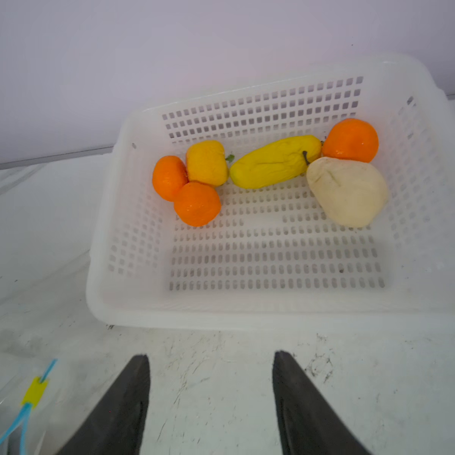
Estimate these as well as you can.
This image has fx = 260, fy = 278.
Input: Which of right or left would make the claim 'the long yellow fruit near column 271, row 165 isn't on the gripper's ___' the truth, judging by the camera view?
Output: Left
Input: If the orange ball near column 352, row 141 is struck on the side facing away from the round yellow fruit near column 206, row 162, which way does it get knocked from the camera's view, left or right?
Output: Left
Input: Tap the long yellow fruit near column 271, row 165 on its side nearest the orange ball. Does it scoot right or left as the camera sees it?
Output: Left
